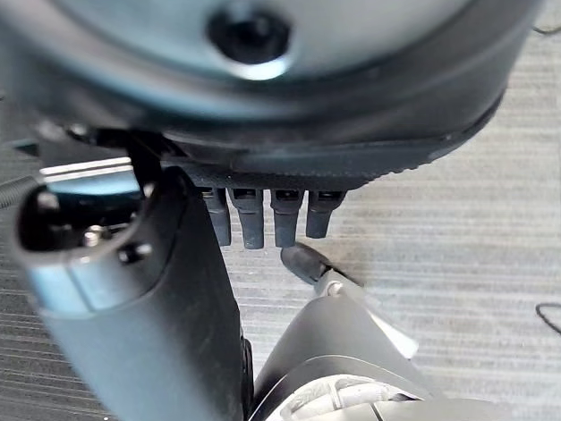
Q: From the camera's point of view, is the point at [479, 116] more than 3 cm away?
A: yes
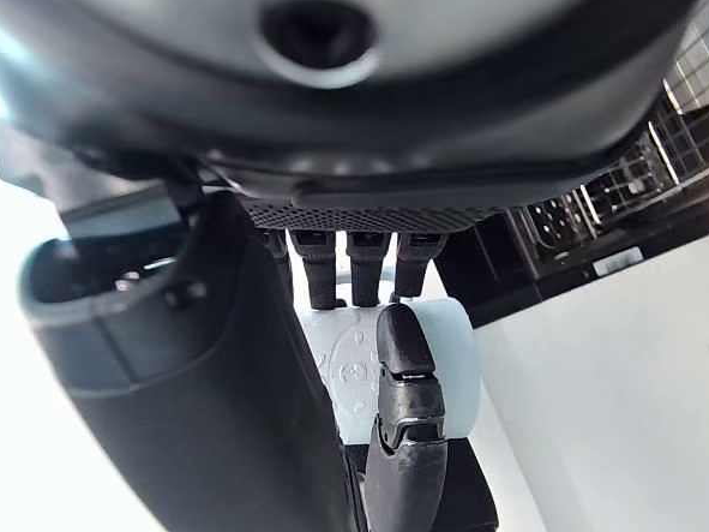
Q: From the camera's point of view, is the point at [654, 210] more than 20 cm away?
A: yes
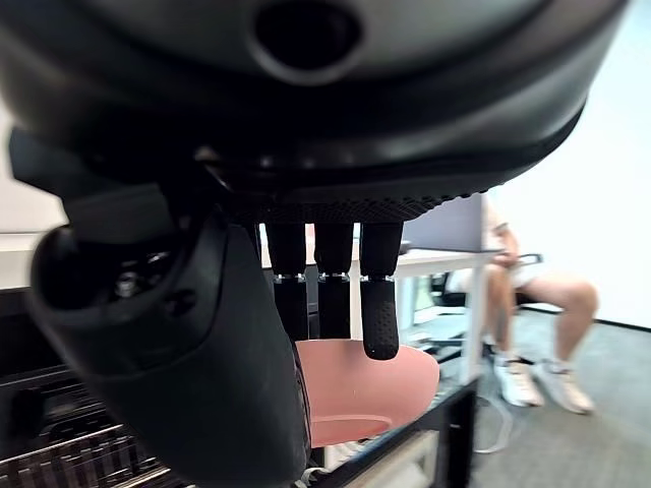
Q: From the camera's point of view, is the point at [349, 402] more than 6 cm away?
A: yes
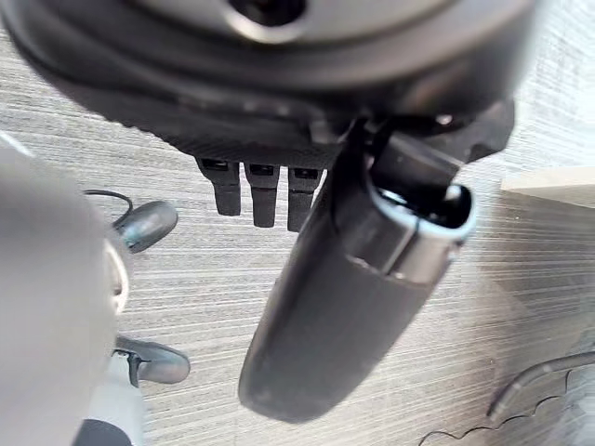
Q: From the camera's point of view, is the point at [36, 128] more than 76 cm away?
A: no
